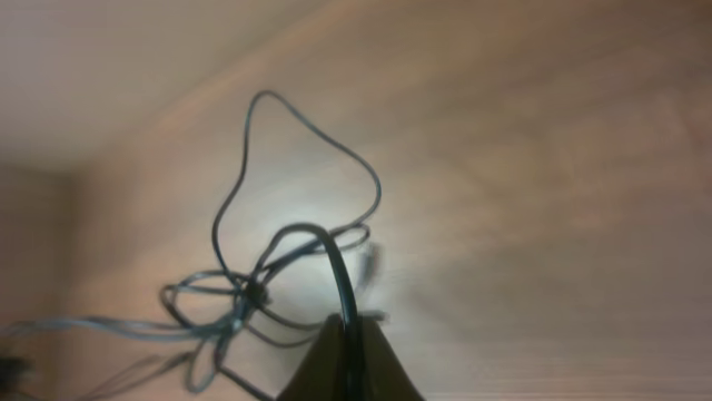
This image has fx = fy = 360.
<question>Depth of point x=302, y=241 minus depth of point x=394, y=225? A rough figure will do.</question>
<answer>It's 3 in farther away.</answer>
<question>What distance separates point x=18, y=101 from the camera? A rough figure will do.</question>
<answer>Roughly 23 in from the viewpoint.</answer>
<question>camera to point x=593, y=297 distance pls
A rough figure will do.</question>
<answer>Somewhere near 12 in.</answer>
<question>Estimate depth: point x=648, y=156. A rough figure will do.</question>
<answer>Somewhere near 12 in.</answer>
